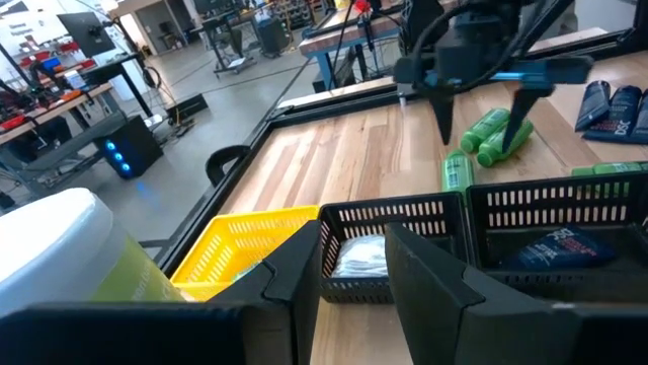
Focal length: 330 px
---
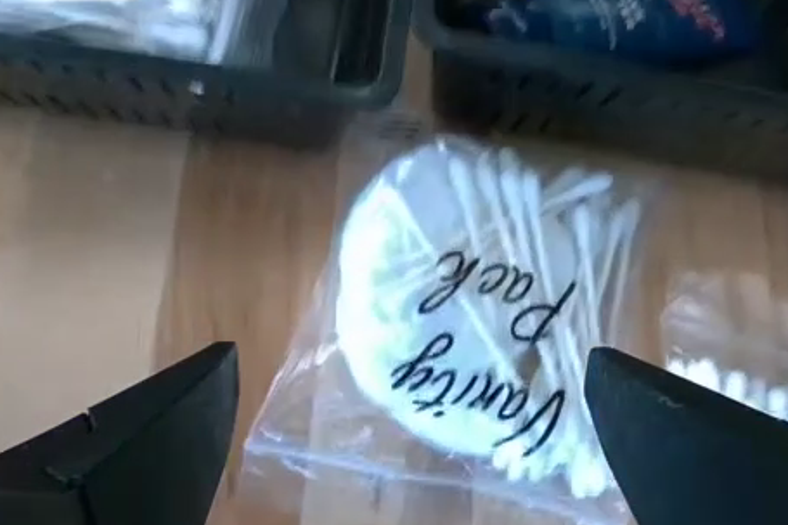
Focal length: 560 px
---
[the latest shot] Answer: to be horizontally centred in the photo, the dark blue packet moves left.
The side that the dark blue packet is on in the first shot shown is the right.
